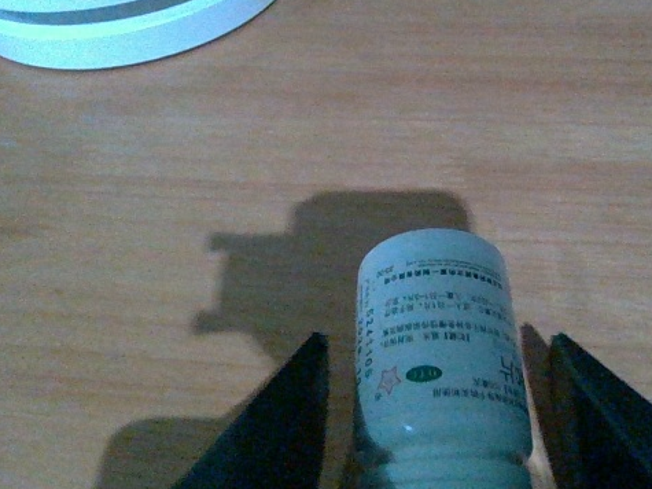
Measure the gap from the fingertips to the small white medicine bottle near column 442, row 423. approximately 2.1 cm
